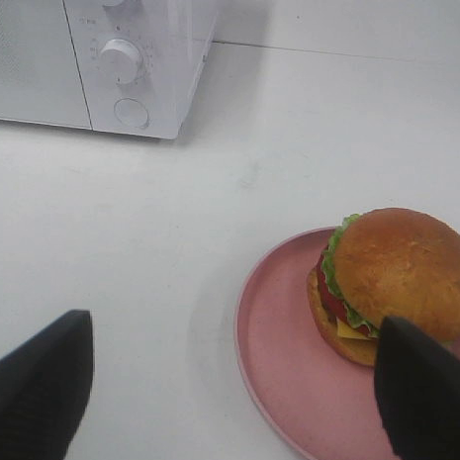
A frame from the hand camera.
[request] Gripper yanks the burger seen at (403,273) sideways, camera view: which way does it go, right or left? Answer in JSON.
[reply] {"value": "left"}
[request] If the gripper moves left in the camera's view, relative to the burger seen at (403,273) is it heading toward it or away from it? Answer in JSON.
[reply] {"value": "away from it"}
